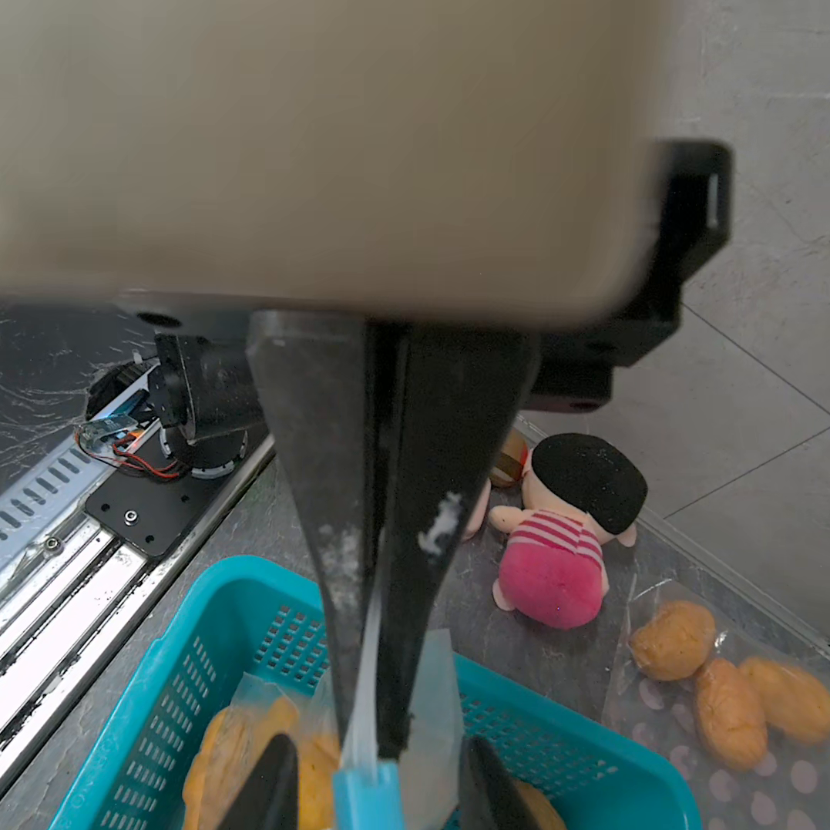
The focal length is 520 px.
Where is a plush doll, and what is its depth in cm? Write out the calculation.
Pixel: (585, 489)
Edges: (518, 610), (607, 442)
Apparent span = √((607 - 518)² + (610 - 442)²) = 190 px
Real span ≈ 17.3 cm
Distance from the camera = focal length × real span / apparent span = 520 × 17.3 / 190 = 47.3 cm
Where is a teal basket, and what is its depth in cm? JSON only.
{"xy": [246, 624], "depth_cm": 33.7}
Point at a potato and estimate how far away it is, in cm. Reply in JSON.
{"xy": [801, 707], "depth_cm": 47.6}
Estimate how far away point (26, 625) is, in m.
0.346
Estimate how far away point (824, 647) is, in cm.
62.9
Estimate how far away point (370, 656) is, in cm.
9.1
